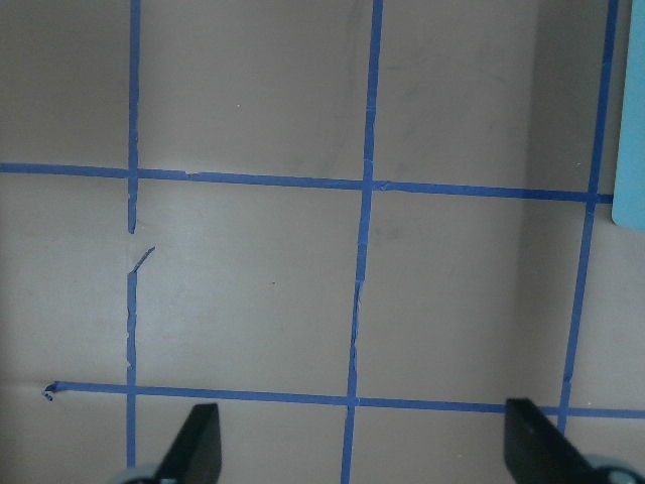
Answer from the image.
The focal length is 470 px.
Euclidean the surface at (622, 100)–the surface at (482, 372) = 0.32 m
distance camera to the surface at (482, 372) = 0.52 m
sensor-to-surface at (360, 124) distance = 0.48 m
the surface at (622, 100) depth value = 0.48 m
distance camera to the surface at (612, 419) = 0.53 m
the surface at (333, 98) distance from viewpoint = 0.48 m
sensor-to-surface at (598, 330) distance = 0.51 m
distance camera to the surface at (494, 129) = 0.48 m
